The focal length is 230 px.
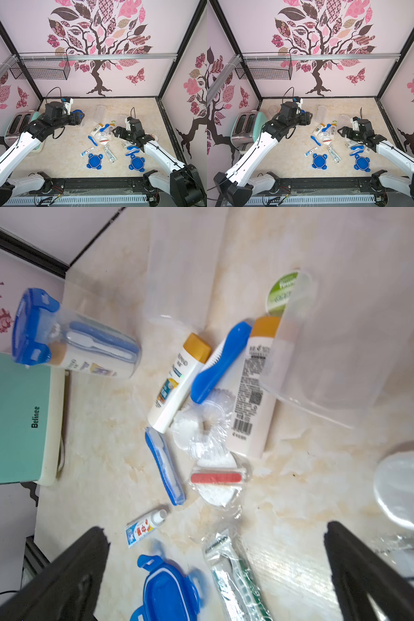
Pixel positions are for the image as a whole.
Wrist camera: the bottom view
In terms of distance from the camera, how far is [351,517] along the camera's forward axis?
16.9cm

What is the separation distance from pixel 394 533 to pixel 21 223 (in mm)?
879

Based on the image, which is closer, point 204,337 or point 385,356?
point 385,356

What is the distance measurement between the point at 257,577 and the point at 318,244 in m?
0.287

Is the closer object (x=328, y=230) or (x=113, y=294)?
(x=328, y=230)

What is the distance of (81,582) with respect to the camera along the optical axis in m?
0.079

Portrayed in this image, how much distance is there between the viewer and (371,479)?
162 millimetres

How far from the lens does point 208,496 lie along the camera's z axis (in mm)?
251

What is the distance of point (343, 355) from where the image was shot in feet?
0.592

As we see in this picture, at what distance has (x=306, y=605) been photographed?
0.185 m

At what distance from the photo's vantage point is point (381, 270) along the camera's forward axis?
167 millimetres

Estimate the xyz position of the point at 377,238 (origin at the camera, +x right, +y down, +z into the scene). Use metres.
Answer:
(0.133, -0.128, 0.171)

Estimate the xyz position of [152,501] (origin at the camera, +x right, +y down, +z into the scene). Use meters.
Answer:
(-0.074, 0.111, 0.324)

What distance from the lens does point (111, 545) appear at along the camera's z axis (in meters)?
0.382

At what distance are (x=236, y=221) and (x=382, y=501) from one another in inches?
12.01

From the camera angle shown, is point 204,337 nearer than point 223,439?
No

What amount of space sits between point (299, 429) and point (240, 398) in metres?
0.058
